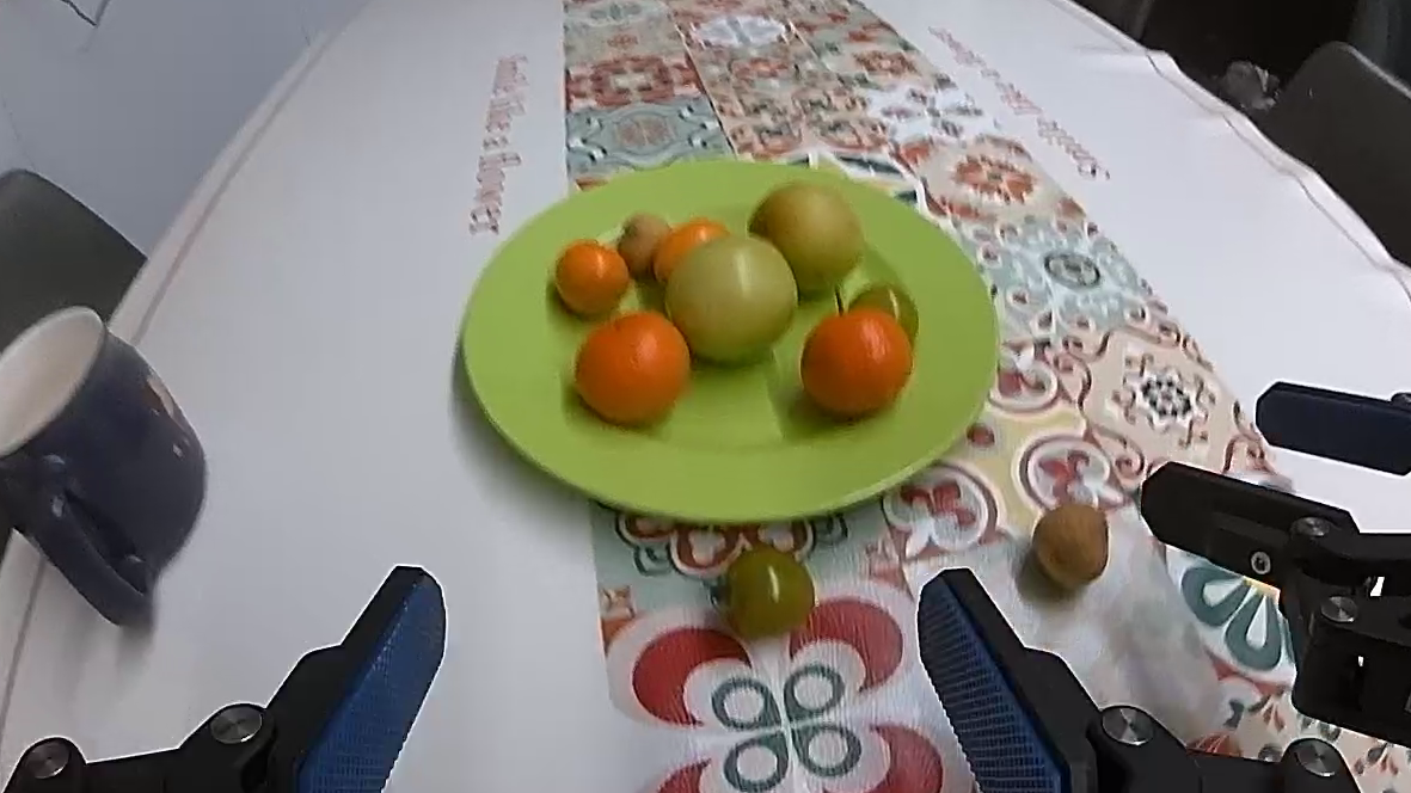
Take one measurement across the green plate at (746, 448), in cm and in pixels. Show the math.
Real size ≈ 21.3 cm
Opposite edges: (461, 341), (995, 341)
Size in the image = 995 - 461 = 534 px
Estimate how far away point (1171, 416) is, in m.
0.265
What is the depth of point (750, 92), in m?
0.487
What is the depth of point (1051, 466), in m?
0.254
